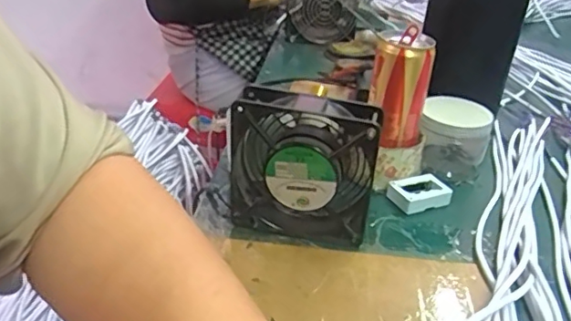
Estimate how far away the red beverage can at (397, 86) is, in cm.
55.5
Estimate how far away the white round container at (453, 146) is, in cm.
62.7
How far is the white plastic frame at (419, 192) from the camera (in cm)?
56.9
